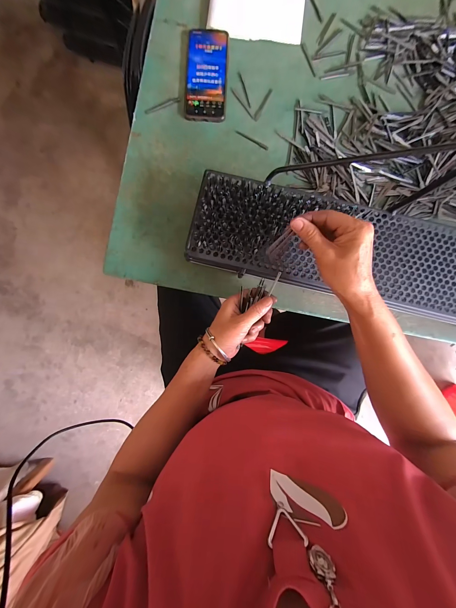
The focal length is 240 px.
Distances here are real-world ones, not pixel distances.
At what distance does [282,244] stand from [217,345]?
184 millimetres

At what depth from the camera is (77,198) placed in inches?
40.30

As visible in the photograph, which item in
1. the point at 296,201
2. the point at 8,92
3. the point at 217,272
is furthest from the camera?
the point at 8,92

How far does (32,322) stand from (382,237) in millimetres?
1326

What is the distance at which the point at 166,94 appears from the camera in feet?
1.445

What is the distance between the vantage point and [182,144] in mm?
441

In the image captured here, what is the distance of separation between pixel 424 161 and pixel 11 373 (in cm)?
158.1

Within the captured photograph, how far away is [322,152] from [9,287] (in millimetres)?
1317

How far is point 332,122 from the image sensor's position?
17.55 inches

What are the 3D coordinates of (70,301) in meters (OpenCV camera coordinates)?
(-0.697, -0.011, 1.043)

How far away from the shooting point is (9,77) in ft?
3.476

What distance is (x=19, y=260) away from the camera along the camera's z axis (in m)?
1.043

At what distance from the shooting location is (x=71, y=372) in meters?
1.062

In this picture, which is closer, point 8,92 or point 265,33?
point 265,33

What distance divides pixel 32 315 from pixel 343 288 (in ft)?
4.175

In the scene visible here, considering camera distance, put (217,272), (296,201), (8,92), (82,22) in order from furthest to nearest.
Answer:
(8,92)
(82,22)
(217,272)
(296,201)

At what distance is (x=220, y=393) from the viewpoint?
38.7 cm

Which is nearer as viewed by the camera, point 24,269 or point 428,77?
point 428,77

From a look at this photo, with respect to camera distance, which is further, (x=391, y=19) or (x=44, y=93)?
(x=44, y=93)

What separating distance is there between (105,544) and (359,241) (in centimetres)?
36.3

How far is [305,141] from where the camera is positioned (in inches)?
17.32

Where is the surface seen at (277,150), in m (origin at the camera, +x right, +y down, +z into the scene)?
(0.094, -0.290, 0.445)

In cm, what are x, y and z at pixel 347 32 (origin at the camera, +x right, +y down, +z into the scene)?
(22.7, -51.8, 44.9)
